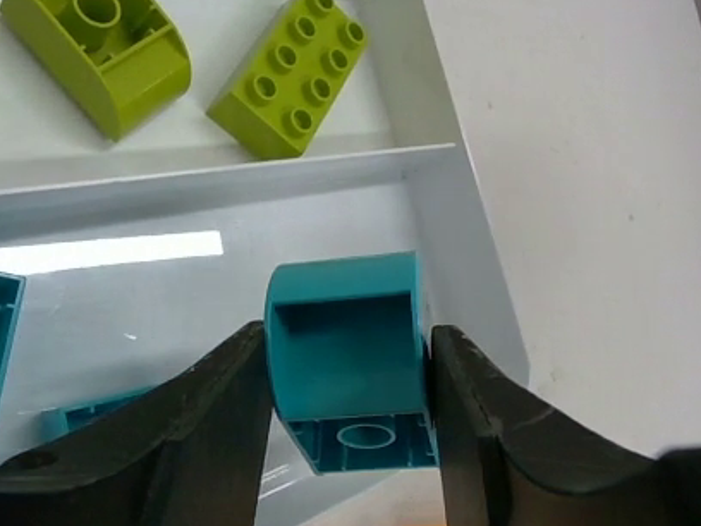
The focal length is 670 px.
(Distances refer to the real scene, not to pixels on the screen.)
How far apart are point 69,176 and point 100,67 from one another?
3.4 cm

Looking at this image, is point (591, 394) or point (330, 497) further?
point (591, 394)

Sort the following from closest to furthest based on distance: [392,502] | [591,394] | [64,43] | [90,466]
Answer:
[90,466] < [64,43] < [392,502] < [591,394]

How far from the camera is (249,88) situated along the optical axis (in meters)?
0.22

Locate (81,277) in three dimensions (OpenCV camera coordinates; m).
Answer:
(-0.077, 0.004, 0.196)

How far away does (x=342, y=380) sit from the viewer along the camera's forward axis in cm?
13.9

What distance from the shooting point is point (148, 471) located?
0.234 feet

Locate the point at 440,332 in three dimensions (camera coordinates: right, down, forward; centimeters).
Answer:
(1.8, 1.4, 13.5)

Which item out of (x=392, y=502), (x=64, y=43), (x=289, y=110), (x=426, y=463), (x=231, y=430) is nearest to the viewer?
(x=231, y=430)

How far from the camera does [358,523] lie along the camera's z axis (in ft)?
0.78

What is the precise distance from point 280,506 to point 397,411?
102 millimetres

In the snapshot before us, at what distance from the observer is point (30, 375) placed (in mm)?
183

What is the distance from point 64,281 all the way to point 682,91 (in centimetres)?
43.5

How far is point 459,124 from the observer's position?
0.26 m

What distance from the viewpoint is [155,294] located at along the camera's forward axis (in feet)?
0.68

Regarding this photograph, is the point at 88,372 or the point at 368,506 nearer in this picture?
the point at 88,372

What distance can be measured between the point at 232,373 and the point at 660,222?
367mm

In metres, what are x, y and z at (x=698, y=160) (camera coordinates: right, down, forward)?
(0.243, -0.072, 0.455)

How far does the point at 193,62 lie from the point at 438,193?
104 millimetres

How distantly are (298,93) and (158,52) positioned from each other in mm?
50

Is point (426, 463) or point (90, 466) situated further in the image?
point (426, 463)

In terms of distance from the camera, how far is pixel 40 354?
0.19m

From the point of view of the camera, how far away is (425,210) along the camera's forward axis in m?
0.27
